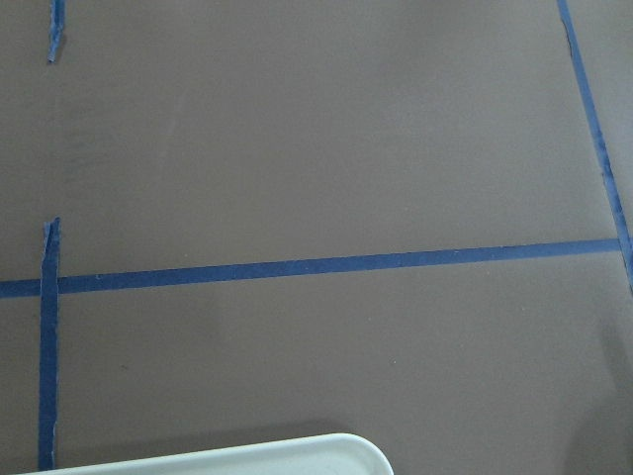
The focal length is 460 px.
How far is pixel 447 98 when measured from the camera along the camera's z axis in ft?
1.151

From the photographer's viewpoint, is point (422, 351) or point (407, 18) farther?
point (407, 18)

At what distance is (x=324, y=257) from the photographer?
306 mm

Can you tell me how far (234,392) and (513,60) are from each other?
0.329 m

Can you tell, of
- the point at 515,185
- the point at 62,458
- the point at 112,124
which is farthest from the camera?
the point at 515,185

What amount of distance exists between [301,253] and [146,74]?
0.160 metres

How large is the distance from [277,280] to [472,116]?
19.6 cm

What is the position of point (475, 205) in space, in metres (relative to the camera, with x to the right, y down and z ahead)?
(0.115, -0.025, 0.335)

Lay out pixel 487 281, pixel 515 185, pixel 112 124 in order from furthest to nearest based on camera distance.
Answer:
1. pixel 515 185
2. pixel 487 281
3. pixel 112 124

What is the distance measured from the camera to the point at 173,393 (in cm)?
27.0

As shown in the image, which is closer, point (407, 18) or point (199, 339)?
point (199, 339)

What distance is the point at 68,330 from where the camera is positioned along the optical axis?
0.267m

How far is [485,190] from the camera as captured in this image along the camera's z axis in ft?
1.113

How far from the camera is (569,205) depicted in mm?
350

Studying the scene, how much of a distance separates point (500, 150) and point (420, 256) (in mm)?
109

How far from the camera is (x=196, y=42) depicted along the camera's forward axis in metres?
0.323

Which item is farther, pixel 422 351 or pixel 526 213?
pixel 526 213

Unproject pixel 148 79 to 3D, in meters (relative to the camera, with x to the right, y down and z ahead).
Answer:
(-0.113, -0.108, 0.310)

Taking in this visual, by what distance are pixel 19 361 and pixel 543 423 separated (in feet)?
1.078

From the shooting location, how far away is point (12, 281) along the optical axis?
0.267 meters

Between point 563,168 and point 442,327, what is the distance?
163mm

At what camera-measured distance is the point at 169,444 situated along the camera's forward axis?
0.865 ft

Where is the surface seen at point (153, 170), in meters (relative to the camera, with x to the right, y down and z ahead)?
(-0.105, -0.045, 0.297)
